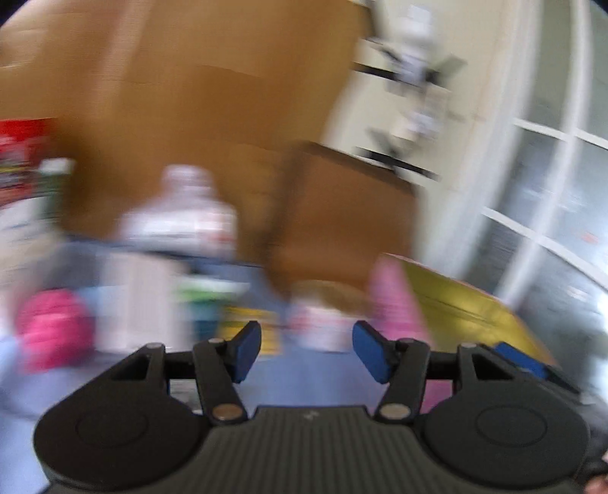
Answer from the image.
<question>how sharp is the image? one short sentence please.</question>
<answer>the gripper is fairly clear but the background is quite blurry.</answer>
<question>How far is the point at (342, 213) from where the picture was taken? Tell me briefly.</question>
<answer>About 534 mm.</answer>
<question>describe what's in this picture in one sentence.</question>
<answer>a black gripper is in front of a blurry, cluttered blue surface with a fuzzy pink ball, a pink container that's yellowish inside and various packages, with a brown backdrop and a white-framed window behind.</answer>
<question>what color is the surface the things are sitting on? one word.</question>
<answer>blue</answer>
